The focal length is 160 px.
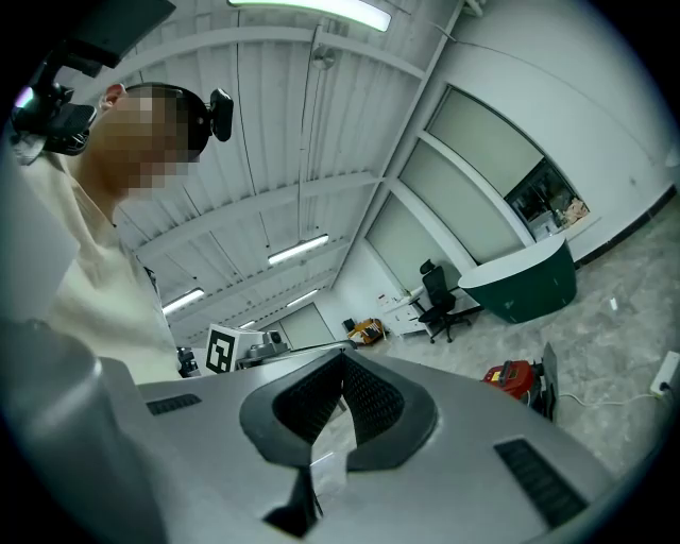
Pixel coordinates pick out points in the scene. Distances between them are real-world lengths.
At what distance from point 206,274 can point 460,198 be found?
13.582 ft

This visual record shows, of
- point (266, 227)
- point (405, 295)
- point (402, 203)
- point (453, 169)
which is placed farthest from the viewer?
point (405, 295)

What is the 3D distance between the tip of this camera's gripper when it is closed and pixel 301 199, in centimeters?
217.3

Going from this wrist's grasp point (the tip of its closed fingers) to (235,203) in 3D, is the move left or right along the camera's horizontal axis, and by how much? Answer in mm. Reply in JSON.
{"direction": "left", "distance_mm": 1266}

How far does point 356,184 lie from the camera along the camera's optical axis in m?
2.325

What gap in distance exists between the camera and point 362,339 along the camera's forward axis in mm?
4538

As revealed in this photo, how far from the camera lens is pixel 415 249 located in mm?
2896

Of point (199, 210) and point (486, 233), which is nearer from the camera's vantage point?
point (199, 210)

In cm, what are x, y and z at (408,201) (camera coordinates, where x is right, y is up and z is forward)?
(112.5, 117.6, 243.4)

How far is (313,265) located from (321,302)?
1563mm

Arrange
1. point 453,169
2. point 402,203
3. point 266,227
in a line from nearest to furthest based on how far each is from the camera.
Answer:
point 453,169
point 266,227
point 402,203

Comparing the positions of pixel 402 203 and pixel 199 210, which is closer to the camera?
pixel 199 210

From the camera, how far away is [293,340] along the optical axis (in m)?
4.862

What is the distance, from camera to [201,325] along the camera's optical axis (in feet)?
11.729

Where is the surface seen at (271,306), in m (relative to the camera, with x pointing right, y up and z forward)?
(-2.157, -1.079, 4.701)

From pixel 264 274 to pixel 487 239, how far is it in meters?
4.024

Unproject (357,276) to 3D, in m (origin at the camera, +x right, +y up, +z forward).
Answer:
(0.511, -0.153, 4.912)

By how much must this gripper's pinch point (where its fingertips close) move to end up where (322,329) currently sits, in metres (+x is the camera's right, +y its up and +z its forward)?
(-0.610, -1.889, 5.059)

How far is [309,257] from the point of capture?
12.033ft

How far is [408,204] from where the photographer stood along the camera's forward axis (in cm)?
245.8

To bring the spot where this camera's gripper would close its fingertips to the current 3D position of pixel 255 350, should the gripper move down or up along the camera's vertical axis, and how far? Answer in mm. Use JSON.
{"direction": "down", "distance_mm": 44}

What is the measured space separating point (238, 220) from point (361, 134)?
201.9cm

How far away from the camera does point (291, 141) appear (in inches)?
55.94

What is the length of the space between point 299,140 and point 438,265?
280.5cm

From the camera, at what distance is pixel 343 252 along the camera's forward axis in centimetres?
462.5

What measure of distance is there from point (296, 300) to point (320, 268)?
50.60 inches

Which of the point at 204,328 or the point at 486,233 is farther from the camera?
the point at 204,328
